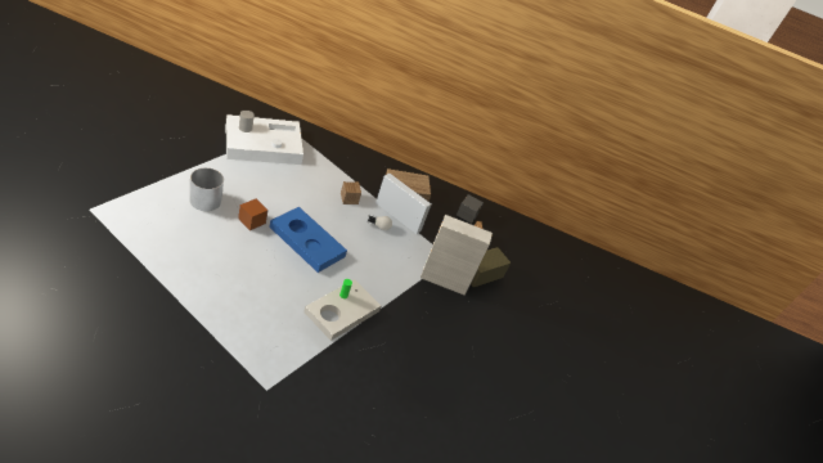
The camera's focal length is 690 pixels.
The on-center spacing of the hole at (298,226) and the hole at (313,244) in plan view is 4.3 cm.
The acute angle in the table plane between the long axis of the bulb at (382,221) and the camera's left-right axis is 7 deg.
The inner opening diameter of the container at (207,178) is 4.6 cm.
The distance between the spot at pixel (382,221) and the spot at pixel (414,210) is 5.5 cm.
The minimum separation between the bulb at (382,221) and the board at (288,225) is 7.5 cm.
